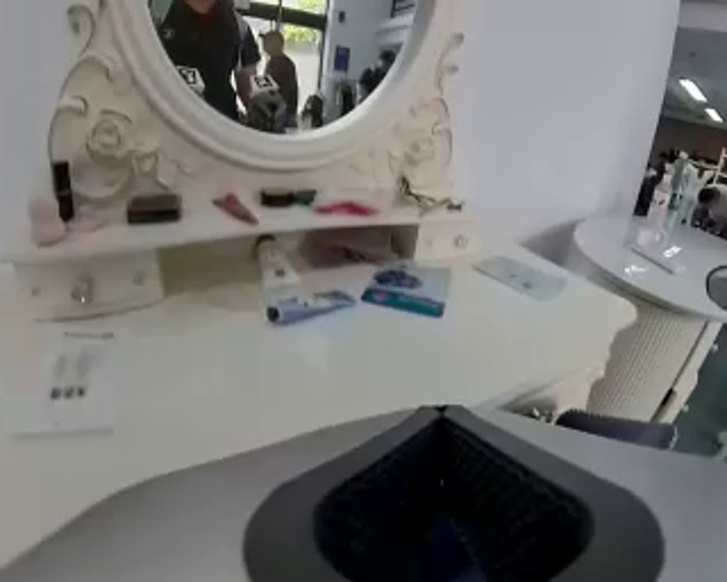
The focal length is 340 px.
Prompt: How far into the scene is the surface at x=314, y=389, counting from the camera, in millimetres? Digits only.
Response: 331

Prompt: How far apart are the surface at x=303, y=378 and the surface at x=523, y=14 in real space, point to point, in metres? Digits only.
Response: 0.813

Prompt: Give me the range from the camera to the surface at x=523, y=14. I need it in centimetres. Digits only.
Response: 54.4

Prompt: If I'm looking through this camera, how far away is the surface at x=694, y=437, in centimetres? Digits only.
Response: 99.9

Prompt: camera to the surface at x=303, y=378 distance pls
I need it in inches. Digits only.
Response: 13.4

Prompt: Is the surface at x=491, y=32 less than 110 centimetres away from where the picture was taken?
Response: yes

